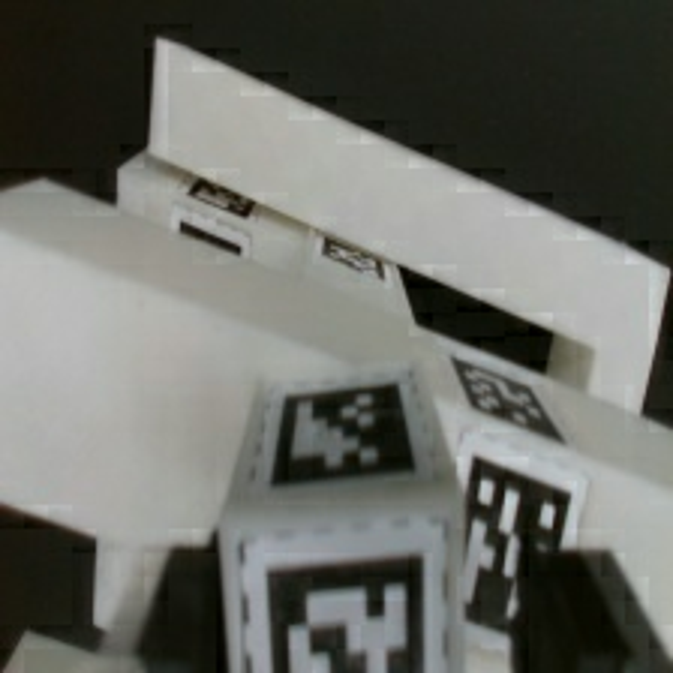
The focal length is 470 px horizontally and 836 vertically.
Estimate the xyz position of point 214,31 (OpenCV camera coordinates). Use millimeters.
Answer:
(-46, -61, 173)

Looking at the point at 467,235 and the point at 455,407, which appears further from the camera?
the point at 467,235

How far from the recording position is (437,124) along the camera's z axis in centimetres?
17.8

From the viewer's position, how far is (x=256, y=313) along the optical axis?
9.1cm

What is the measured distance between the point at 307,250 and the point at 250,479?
84 millimetres

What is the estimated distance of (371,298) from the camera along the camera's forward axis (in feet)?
0.425

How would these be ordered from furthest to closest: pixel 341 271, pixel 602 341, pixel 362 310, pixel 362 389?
pixel 602 341 → pixel 341 271 → pixel 362 310 → pixel 362 389

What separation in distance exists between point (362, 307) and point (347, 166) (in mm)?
48

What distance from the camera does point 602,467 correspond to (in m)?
0.093

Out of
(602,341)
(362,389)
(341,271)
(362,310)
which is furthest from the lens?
(602,341)

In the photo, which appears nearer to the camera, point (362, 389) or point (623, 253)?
point (362, 389)

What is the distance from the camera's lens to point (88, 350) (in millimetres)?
86

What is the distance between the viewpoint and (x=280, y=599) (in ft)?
0.199

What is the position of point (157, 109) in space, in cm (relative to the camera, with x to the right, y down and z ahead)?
(-5.7, -3.9, 14.8)

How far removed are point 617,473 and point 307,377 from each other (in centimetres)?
6.1

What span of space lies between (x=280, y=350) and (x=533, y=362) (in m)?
0.136

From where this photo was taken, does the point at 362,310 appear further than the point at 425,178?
No

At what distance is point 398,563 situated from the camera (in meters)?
0.060

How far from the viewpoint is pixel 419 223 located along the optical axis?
15.3cm

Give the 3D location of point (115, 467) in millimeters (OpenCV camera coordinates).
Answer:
(-42, 14, 90)

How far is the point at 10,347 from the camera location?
86 mm

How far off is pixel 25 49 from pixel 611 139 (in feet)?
0.715

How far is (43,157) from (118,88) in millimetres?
33
